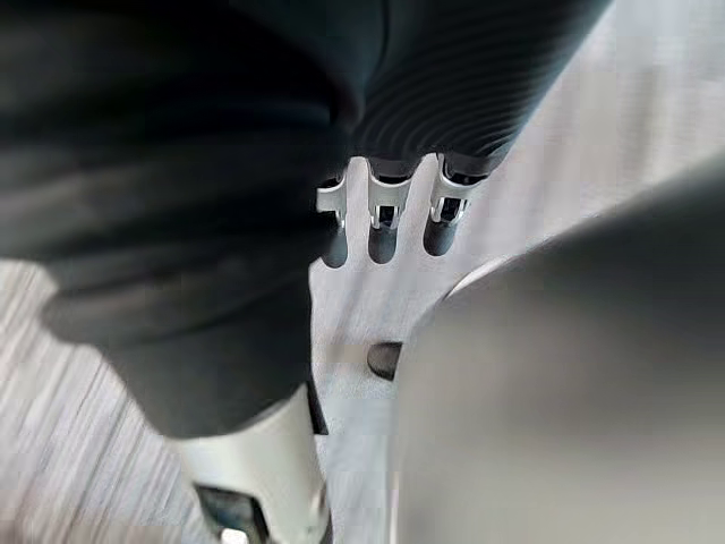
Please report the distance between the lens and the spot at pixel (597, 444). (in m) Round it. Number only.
0.07

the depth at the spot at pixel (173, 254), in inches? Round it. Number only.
2

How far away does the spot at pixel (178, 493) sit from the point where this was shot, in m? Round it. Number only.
0.62

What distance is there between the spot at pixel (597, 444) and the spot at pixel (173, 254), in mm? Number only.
83

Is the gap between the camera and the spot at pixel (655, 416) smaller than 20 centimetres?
yes

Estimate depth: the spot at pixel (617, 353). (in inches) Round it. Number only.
3

